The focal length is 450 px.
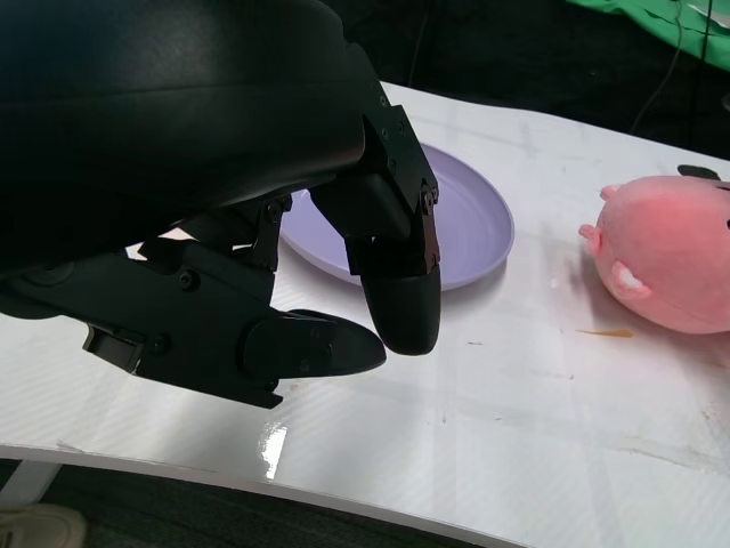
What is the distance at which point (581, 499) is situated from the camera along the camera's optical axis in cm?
23.1

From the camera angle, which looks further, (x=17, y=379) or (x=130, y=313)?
(x=17, y=379)

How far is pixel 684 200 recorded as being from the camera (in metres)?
0.286

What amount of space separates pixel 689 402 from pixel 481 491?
16.8 centimetres

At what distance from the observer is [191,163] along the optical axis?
6.4cm

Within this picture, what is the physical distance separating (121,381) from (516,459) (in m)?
0.208

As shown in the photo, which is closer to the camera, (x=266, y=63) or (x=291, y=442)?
(x=266, y=63)

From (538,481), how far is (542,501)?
1.0 centimetres

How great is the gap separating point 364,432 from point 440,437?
41 millimetres

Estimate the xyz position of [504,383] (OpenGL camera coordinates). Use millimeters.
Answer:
(81, -66, -273)

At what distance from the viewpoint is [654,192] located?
30.1 cm

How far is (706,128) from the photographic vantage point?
0.864 metres

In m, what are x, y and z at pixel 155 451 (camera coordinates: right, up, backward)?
(-0.099, -0.082, -0.206)

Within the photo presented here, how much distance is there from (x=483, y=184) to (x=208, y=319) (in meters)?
0.311

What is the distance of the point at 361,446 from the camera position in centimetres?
22.7

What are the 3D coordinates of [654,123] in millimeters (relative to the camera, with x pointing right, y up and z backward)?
(557, 296, -882)

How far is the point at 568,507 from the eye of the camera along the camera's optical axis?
22.6 centimetres

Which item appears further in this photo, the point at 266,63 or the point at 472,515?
the point at 472,515

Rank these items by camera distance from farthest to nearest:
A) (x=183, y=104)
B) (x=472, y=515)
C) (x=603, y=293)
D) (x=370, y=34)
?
(x=370, y=34)
(x=603, y=293)
(x=472, y=515)
(x=183, y=104)

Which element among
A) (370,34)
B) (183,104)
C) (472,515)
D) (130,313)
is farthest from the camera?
(370,34)

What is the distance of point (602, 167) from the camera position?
1.693 feet

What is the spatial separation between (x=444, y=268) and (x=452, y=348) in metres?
0.062

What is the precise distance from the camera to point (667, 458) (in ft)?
0.847
